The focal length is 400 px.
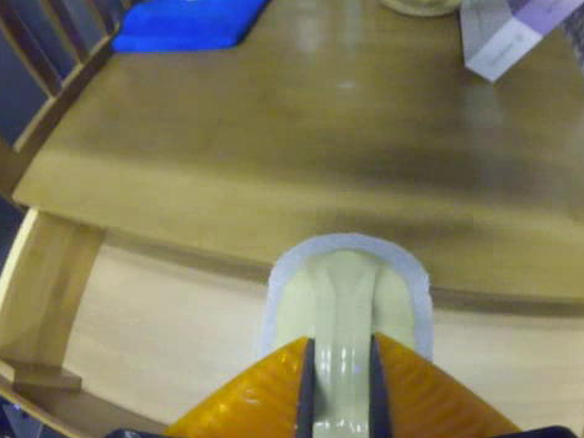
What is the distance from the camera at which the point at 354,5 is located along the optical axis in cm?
33.7

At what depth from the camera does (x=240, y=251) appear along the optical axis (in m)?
0.23

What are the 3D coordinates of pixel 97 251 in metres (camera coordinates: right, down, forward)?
(-0.192, 0.040, 0.355)

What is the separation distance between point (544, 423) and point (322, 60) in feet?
1.28

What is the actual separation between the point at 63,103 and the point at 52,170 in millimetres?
78

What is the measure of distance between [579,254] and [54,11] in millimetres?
451

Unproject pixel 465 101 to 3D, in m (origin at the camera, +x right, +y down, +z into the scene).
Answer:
(0.127, -0.099, 0.260)

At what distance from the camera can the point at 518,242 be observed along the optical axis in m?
0.20

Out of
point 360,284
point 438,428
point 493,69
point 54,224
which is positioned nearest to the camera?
point 438,428

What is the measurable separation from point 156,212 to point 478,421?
0.23m

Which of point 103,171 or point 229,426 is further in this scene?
point 103,171

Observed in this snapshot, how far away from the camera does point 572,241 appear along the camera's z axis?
198 millimetres

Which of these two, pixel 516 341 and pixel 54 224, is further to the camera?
pixel 54 224

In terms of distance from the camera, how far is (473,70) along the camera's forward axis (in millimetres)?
264

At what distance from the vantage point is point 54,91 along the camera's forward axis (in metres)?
0.29

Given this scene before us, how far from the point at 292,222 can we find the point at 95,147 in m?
0.18

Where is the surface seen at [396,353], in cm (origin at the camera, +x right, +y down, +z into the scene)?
(3.4, 5.4, 12.6)

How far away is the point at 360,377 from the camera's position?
12.9cm

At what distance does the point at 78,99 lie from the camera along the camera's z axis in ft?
1.04

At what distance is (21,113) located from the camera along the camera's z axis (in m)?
0.90

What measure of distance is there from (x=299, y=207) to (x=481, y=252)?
11.1 centimetres

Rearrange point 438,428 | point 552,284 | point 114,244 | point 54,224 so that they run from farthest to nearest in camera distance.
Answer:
point 114,244 → point 54,224 → point 552,284 → point 438,428
